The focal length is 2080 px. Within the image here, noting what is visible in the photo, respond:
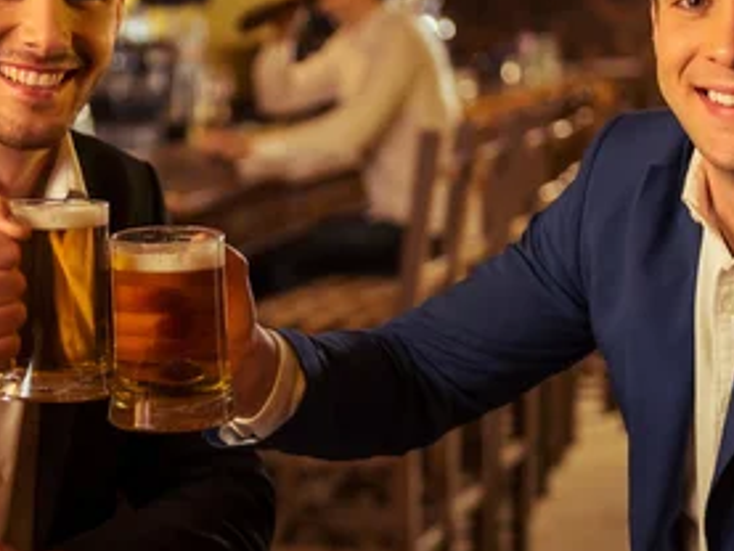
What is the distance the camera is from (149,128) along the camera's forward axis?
827cm

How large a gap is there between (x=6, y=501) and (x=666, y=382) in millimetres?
709

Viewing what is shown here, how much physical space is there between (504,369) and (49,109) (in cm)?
60

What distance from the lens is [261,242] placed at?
19.4 feet

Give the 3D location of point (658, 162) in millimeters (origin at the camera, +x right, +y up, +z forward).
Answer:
(304, 118, 2198)

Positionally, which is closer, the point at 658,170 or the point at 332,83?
the point at 658,170

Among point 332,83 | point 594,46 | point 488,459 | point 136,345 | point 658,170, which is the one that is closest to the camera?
point 136,345

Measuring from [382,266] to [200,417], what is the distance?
4184mm

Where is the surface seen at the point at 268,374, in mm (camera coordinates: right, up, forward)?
(-101, -103, 2146)

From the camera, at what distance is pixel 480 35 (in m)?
19.9

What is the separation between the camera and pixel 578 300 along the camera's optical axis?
234 centimetres

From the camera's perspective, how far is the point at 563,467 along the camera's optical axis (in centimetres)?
720

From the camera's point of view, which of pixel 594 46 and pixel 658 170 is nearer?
pixel 658 170

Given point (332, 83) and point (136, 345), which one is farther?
point (332, 83)

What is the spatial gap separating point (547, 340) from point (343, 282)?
3361 millimetres

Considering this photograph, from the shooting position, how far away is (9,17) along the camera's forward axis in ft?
6.90

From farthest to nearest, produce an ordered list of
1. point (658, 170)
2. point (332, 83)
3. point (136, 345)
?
1. point (332, 83)
2. point (658, 170)
3. point (136, 345)

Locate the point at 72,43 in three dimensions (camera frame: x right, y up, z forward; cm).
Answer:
(-30, 24, 212)

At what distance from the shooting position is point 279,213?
6.06 m

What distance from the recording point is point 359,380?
2259 millimetres

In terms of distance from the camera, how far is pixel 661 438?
207 centimetres

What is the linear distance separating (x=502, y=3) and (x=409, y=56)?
13.9 m

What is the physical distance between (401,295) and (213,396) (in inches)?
116
